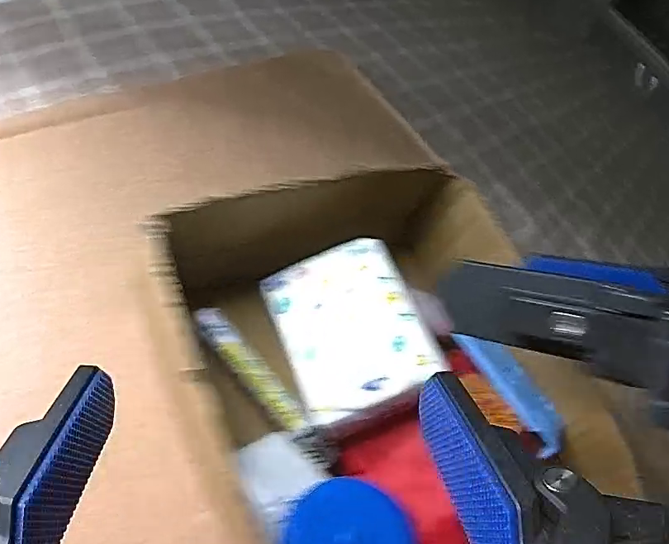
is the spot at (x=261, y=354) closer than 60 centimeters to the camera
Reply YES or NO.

YES

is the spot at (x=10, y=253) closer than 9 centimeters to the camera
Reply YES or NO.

NO

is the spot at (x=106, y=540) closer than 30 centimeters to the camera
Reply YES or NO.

YES

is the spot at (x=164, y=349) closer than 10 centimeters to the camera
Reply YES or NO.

NO

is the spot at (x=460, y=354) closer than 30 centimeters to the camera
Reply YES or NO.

YES

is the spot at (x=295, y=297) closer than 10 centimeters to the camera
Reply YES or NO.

NO

